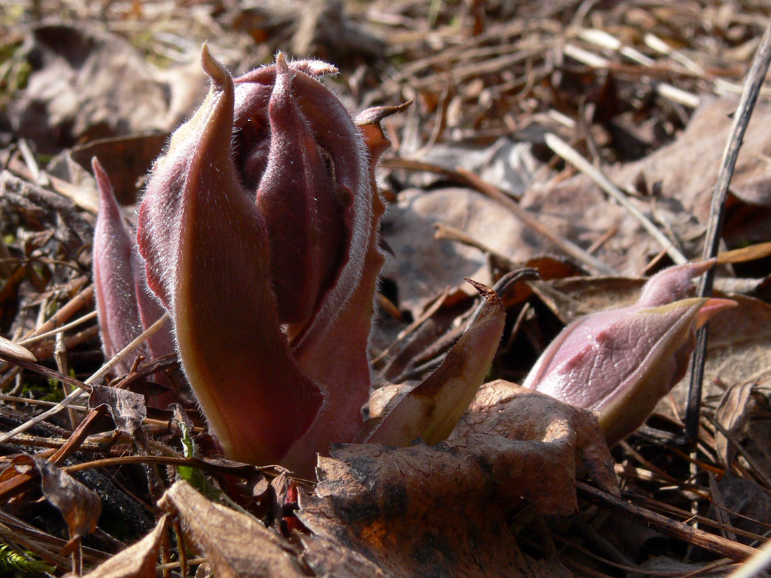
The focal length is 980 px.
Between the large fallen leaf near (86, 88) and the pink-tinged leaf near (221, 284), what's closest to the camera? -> The pink-tinged leaf.
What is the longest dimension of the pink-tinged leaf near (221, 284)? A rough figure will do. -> 6 centimeters.
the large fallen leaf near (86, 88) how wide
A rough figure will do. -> 4 centimeters.
